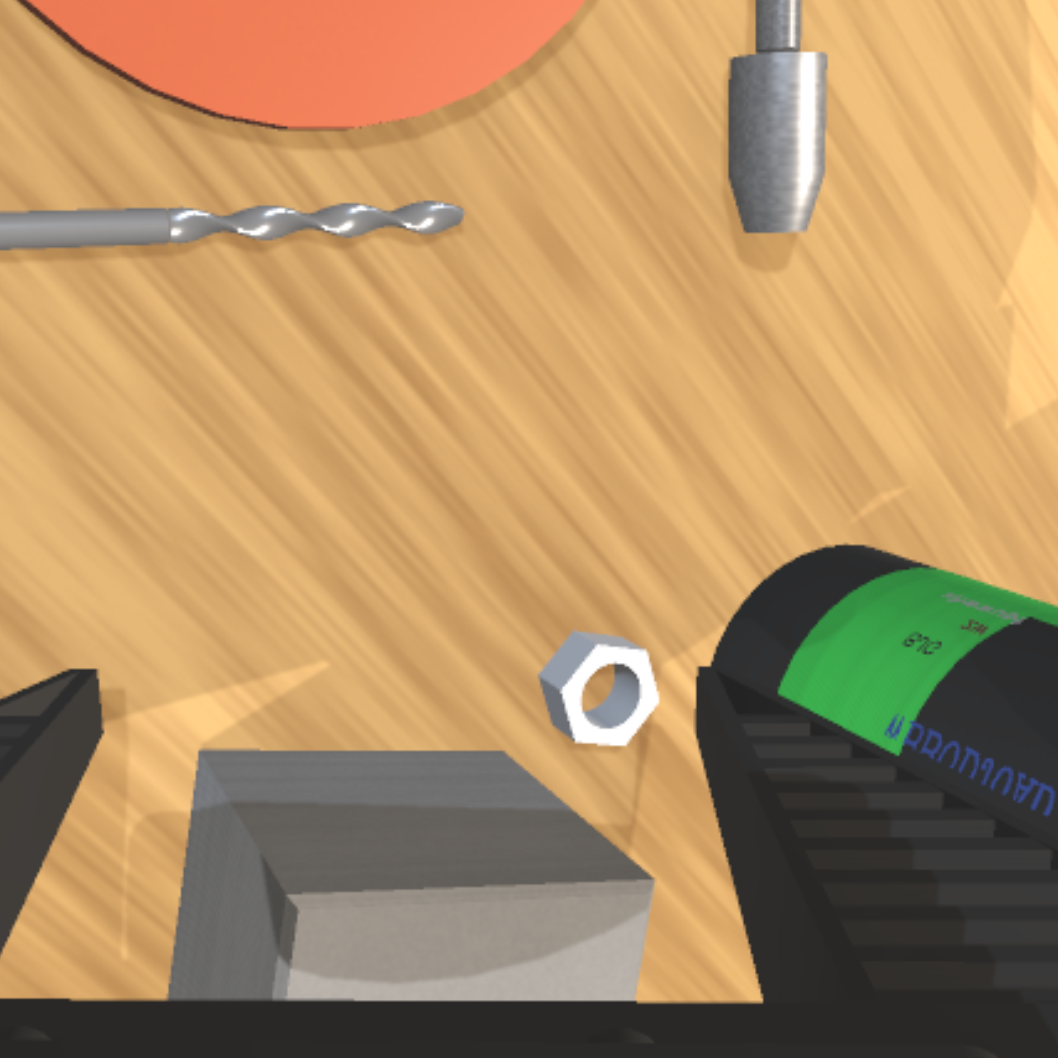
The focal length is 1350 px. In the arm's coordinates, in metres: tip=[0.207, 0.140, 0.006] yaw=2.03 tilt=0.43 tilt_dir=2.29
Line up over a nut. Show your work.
Nut: pixel (620, 699)
Going straight down, the gripper lands at: (327, 636)
Offset right in the picture ≈ 0.039 m
Offset up in the picture ≈ -0.012 m
Picture right, in the arm's axes = (cos(yaw), sin(yaw)) = (cos(2.03), sin(2.03)) = (-0.443, 0.896)
Picture up, in the arm's axes = (-sin(yaw), cos(yaw)) = (-0.896, -0.443)
Move = offset right × picture right + offset up × picture up = 0.039 × (-0.443, 0.896) + (-0.012) × (-0.896, -0.443) = (-0.007, 0.040) m
Goal = tip + move = (0.207, 0.140) + (-0.007, 0.040) = (0.200, 0.180) m
Distance to move = √((-0.007)² + 0.040²) = 0.041 m
Lined up already (within 0.02 m)? 0.041 ≥ 0.02, so no
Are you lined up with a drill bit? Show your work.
Drill bit: pixel (149, 226)
Going straight down, the gripper lands at: (327, 636)
Offset right in the picture ≈ -0.020 m
Offset up in the picture ≈ 0.049 m
Picture right, in the arm's axes = (cos(yaw), sin(yaw)) = (cos(2.03), sin(2.03)) = (-0.443, 0.896)
Picture up, in the arm's axes = (-sin(yaw), cos(yaw)) = (-0.896, -0.443)
Move = offset right × picture right + offset up × picture up = -0.020 × (-0.443, 0.896) + 0.049 × (-0.896, -0.443) = (-0.035, -0.040) m
Goal = tip + move = (0.207, 0.140) + (-0.035, -0.040) = (0.172, 0.100) m
Distance to move = √((-0.035)² + (-0.040)²) = 0.053 m
Lined up (within 0.02 m)? 0.053 ≥ 0.02, so no
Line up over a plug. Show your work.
Plug: pixel (776, 112)
Going straight down, the gripper lands at: (327, 636)
Offset right in the picture ≈ 0.055 m
Offset up in the picture ≈ 0.062 m
Picture right, in the arm's axes = (cos(yaw), sin(yaw)) = (cos(2.03), sin(2.03)) = (-0.443, 0.896)
Picture up, in the arm's axes = (-sin(yaw), cos(yaw)) = (-0.896, -0.443)
Move = offset right × picture right + offset up × picture up = 0.055 × (-0.443, 0.896) + 0.062 × (-0.896, -0.443) = (-0.080, 0.022) m
Goal = tip + move = (0.207, 0.140) + (-0.080, 0.022) = (0.127, 0.162) m
Distance to move = √((-0.080)² + 0.022²) = 0.083 m
Lined up already (within 0.02 m)? 0.083 ≥ 0.02, so no
